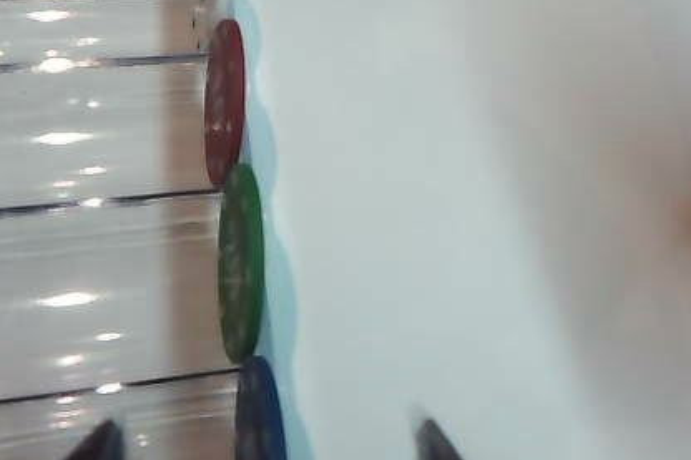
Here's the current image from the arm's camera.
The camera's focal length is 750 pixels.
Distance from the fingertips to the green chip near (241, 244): 4.9 centimetres.
